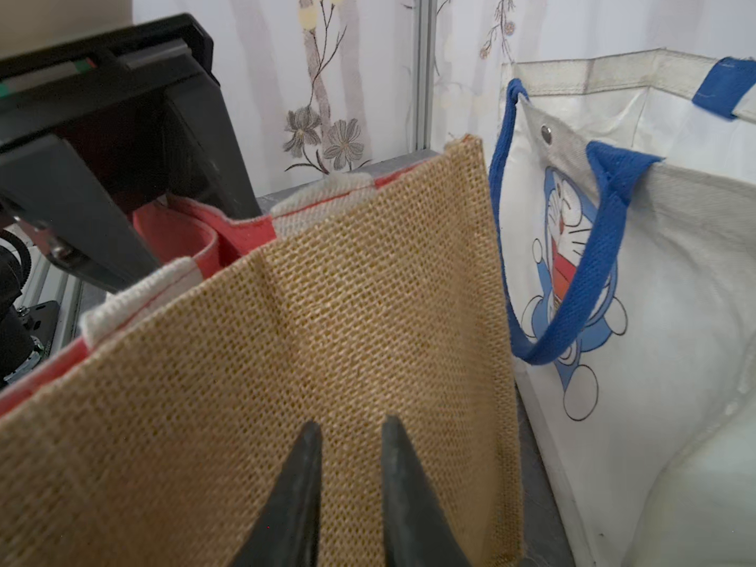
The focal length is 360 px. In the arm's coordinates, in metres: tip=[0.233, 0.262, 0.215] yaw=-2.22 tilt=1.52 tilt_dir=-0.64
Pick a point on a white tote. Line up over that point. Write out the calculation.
White tote: at (675, 227)
Spot straight below the gripper: (352, 486)
Gap right in the image ≈ 0.147 m
Gap up in the image ≈ 0.086 m
Image right, in the arm's axes = (cos(yaw), sin(yaw)) = (cos(-2.22), sin(-2.22)) = (-0.605, -0.797)
Image up, in the arm's axes = (-sin(yaw), cos(yaw)) = (0.797, -0.605)
Move = gap right × image right + gap up × image up = 0.147 × (-0.605, -0.797) + 0.086 × (0.797, -0.605) = (-0.020, -0.169) m
New position = tip + move = (0.233, 0.262) + (-0.020, -0.169) = (0.213, 0.093) m
Distance to move = √((-0.020)² + (-0.169)²) = 0.170 m
Lined up to begin with (within 0.02 m)? 0.170 ≥ 0.02, so no
